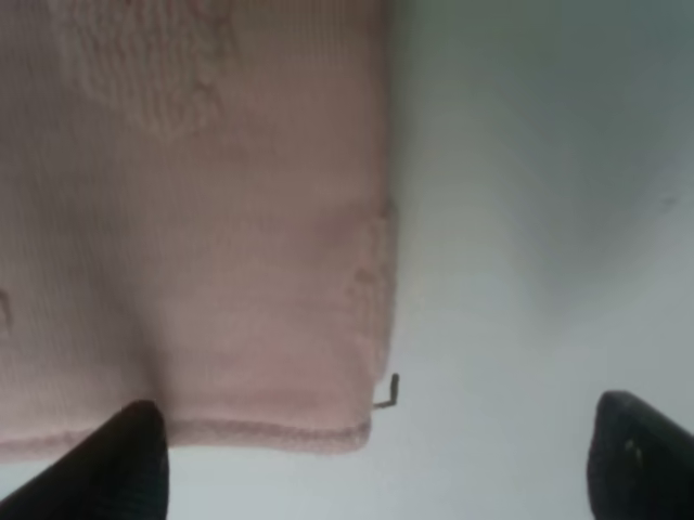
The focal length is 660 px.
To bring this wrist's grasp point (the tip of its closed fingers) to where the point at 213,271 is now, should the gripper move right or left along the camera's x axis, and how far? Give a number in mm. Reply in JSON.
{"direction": "left", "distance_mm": 31}

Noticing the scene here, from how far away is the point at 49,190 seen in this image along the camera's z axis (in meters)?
0.117

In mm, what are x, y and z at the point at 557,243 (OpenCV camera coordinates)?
(41, -4, 133)

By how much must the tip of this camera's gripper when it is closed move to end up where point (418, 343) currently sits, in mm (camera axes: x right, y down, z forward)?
(10, -13, 14)

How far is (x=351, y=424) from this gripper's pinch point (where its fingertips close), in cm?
2.2

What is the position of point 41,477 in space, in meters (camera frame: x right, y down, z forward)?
(-0.044, 0.030, 0.093)

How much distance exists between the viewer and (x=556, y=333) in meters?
0.141

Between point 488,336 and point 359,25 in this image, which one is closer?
point 359,25

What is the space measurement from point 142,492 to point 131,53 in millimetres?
72

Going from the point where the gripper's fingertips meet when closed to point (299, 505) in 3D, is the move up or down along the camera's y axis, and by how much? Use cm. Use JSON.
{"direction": "down", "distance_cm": 2.6}

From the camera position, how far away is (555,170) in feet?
0.414

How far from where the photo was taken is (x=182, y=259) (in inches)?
4.94

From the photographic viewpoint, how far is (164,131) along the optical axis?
114mm

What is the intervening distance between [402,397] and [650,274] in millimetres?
58

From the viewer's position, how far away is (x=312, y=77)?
0.112m

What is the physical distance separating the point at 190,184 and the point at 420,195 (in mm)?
43

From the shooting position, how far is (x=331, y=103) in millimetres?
115

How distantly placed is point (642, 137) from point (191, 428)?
108 mm

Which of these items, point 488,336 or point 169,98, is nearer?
point 169,98

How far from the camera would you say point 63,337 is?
12.9 centimetres

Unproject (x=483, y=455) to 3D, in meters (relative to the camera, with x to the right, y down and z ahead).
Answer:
(0.030, 0.044, 0.151)

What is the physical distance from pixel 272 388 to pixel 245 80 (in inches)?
2.54

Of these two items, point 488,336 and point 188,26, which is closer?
point 188,26

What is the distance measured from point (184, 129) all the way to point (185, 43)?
0.014m

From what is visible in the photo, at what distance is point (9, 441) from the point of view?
5.43 inches
